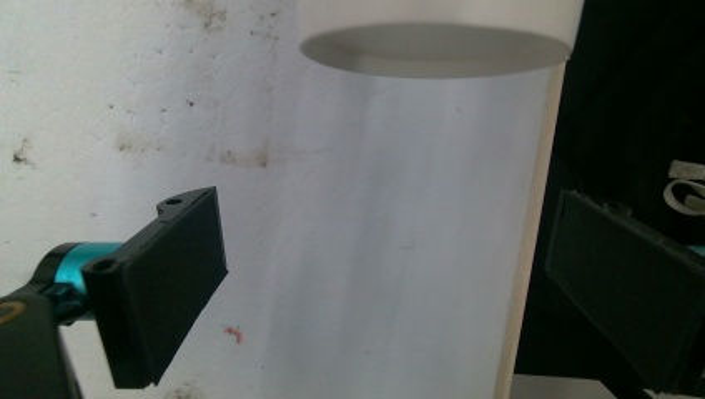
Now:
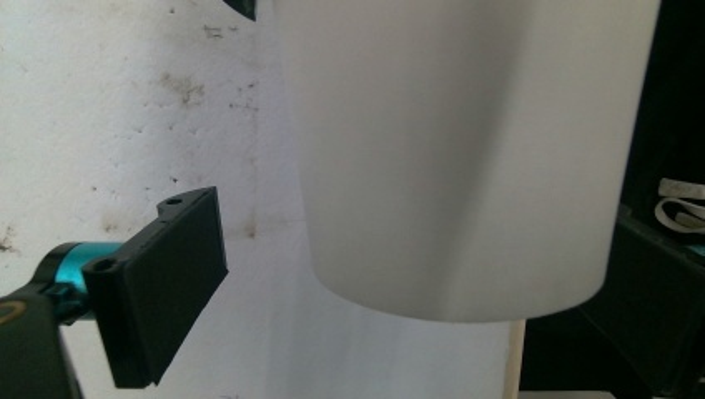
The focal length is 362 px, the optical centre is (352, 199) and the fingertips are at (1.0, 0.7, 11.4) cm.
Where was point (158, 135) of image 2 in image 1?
[178, 57]
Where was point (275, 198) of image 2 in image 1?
[289, 129]
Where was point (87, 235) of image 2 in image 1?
[101, 152]
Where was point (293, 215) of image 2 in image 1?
[307, 147]
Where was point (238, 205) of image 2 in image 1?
[252, 133]
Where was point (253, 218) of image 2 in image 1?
[266, 147]
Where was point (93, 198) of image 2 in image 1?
[110, 116]
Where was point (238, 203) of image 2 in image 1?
[253, 131]
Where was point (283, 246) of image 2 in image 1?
[294, 178]
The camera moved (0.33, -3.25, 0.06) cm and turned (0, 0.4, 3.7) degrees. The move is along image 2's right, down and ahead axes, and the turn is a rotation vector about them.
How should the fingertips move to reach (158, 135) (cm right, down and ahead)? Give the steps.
Same point in image 1: (178, 57)
Lens distortion: small
With the camera's turn undone = (178, 57) rotated by (0, -0.4, -3.7) degrees = (166, 68)
Shift in y = 68 - 135 = -67 px
Pixels from centre = 68 - 199 = -131 px
Depth = (focal length * move down - pixels from centre * move ahead) / shift = (362 * (-3.25) - (-131) * 0.06) / (-67) = (-1176.5 - (-7.86)) / (-67) = -1168.64 / (-67) = 17.4 cm
Right of the camera = (x - centre x) * depth / focal length = (158 - 352) * 17.4 / 362 = -9.3 cm
Down from the camera = (y - centre y) * depth / focal length = (135 - 199) * 17.4 / 362 = -3.1 cm
From the fingertips = (right, down, depth) - fingertips = (-9.3, -3.1, 17.4) - (1.0, 0.7, 11.4) = (-10.3, -3.8, 6.0) cm
Between the fingers? no
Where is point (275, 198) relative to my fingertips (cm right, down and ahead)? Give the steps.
Same point in image 1: (289, 129)
Lens distortion: small
With the camera's turn undone = (289, 129) rotated by (0, -0.4, -3.7) degrees = (282, 133)
Shift in y = 133 - 198 = -65 px
Pixels from centre = 133 - 199 = -66 px
Depth = (focal length * move down - pixels from centre * move ahead) / shift = (362 * (-3.25) - (-66) * 0.06) / (-65) = (-1176.5 - (-3.96)) / (-65) = -1172.54 / (-65) = 18.0 cm
Right of the camera = (x - centre x) * depth / focal length = (275 - 352) * 18.0 / 362 = -3.8 cm
Down from the camera = (y - centre y) * depth / focal length = (198 - 199) * 18.0 / 362 = 0.0 cm
From the fingertips = (right, down, depth) - fingertips = (-3.8, 0.0, 18.0) - (1.0, 0.7, 11.4) = (-4.8, -0.7, 6.6) cm
Between the fingers? no
